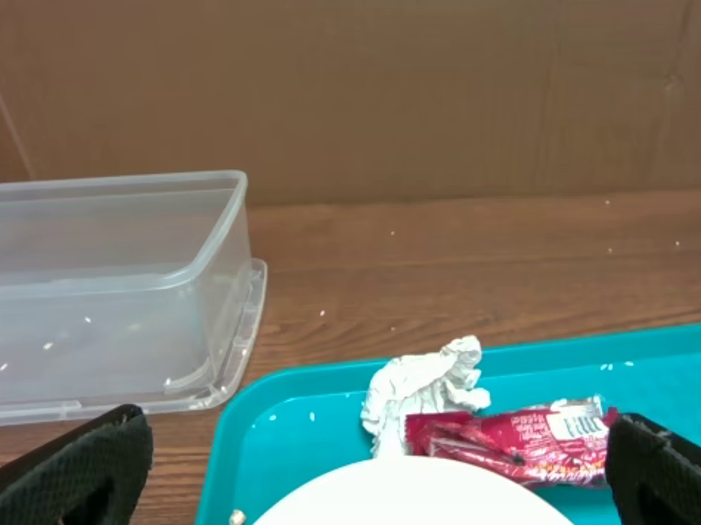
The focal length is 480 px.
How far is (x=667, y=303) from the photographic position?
0.392 meters

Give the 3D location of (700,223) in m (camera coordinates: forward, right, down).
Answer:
(0.511, 0.393, -0.044)

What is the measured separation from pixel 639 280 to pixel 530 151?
0.222 metres

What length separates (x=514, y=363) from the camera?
0.331m

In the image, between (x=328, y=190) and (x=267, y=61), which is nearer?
(x=267, y=61)

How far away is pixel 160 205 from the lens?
17.07 inches

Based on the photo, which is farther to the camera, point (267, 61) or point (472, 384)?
point (267, 61)

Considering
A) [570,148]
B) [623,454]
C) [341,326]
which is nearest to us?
[623,454]

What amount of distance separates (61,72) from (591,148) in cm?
62.7

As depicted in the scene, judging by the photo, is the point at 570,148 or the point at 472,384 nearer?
the point at 472,384

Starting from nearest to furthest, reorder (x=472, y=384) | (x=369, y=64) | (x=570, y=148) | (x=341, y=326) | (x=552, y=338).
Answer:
(x=472, y=384)
(x=552, y=338)
(x=341, y=326)
(x=369, y=64)
(x=570, y=148)

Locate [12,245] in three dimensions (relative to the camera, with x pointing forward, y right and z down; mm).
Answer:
(468, -317, -16)

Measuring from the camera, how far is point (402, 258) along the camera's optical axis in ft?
1.606

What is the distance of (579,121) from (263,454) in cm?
50.8

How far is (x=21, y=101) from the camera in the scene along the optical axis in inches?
22.69

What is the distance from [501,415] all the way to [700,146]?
50.3 centimetres

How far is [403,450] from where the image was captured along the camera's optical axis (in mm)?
259

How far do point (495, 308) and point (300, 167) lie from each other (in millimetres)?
315

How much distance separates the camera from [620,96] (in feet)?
1.771

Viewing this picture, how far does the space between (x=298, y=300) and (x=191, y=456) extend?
0.565ft

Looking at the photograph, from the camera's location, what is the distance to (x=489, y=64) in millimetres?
530

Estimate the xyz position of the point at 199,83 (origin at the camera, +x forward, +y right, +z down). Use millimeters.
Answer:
(557, -171, -205)

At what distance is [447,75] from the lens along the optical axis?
538 millimetres
